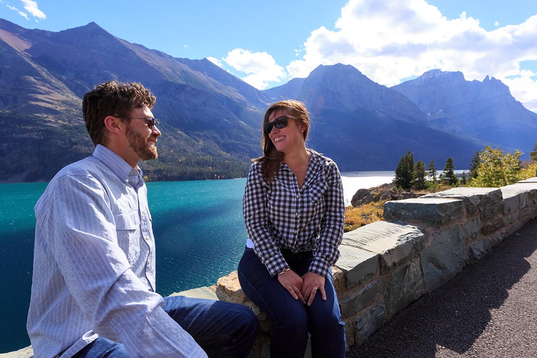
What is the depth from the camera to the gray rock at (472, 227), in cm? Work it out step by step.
Edges: (471, 217), (471, 241)
True size parallel to the image plane ≈ 27.9 cm
Apparent size = 241 - 217 = 24 px
Focal length ≈ 290 px
Depth = focal length × true size / apparent size = 290 × 27.9 / 24 = 337.1 cm
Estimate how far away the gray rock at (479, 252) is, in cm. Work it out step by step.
Edges: (470, 256), (487, 249)
True size parallel to the image plane ≈ 22.6 cm
Apparent size = √((487 - 470)² + (256 - 249)²) = 18 px
Depth = focal length × true size / apparent size = 290 × 22.6 / 18 = 364.1 cm
